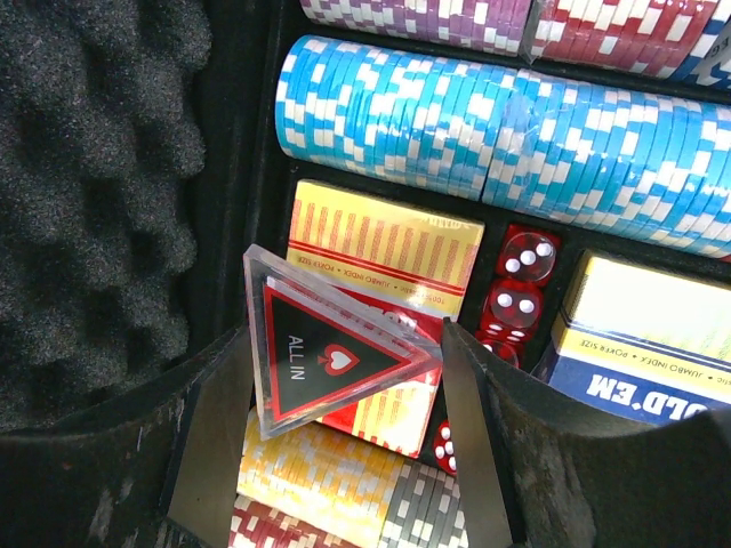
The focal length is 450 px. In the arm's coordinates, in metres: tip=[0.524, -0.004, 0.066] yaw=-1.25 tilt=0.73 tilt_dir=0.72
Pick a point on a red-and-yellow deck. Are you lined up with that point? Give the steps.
Red-and-yellow deck: at (383, 240)
Where the gripper would land if lowered straight down: (350, 335)
Offset right in the picture ≈ 0.008 m
Offset up in the picture ≈ 0.031 m
Picture right, in the arm's axes = (cos(yaw), sin(yaw)) = (cos(-1.25), sin(-1.25)) = (0.315, -0.949)
Picture up, in the arm's axes = (-sin(yaw), cos(yaw)) = (0.949, 0.315)
Move = offset right × picture right + offset up × picture up = 0.008 × (0.315, -0.949) + 0.031 × (0.949, 0.315) = (0.032, 0.002) m
Target = tip + move = (0.524, -0.004) + (0.032, 0.002) = (0.556, -0.002) m
Length of the move = √(0.032² + 0.002²) = 0.032 m
Lined up (within 0.02 m)? 0.032 ≥ 0.02, so no
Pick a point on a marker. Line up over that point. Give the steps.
Marker: at (326, 363)
Where the gripper would land if lowered straight down: (350, 335)
Offset right in the picture ≈ -0.003 m
Offset up in the picture ≈ -0.004 m
Picture right, in the arm's axes = (cos(yaw), sin(yaw)) = (cos(-1.25), sin(-1.25)) = (0.315, -0.949)
Picture up, in the arm's axes = (-sin(yaw), cos(yaw)) = (0.949, 0.315)
Move = offset right × picture right + offset up × picture up = -0.003 × (0.315, -0.949) + (-0.004) × (0.949, 0.315) = (-0.005, 0.002) m
Target = tip + move = (0.524, -0.004) + (-0.005, 0.002) = (0.519, -0.002) m
Length of the move = √((-0.005)² + 0.002²) = 0.005 m
Lined up before moving (within 0.02 m)? 0.005 < 0.02, so yes
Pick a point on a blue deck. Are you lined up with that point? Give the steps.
Blue deck: at (645, 325)
Where the gripper would land if lowered straight down: (350, 335)
Offset right in the picture ≈ 0.090 m
Offset up in the picture ≈ 0.007 m
Picture right, in the arm's axes = (cos(yaw), sin(yaw)) = (cos(-1.25), sin(-1.25)) = (0.315, -0.949)
Picture up, in the arm's axes = (-sin(yaw), cos(yaw)) = (0.949, 0.315)
Move = offset right × picture right + offset up × picture up = 0.090 × (0.315, -0.949) + 0.007 × (0.949, 0.315) = (0.035, -0.083) m
Target = tip + move = (0.524, -0.004) + (0.035, -0.083) = (0.559, -0.087) m
Length of the move = √(0.035² + (-0.083)²) = 0.090 m
Lined up (within 0.02 m)? 0.090 ≥ 0.02, so no
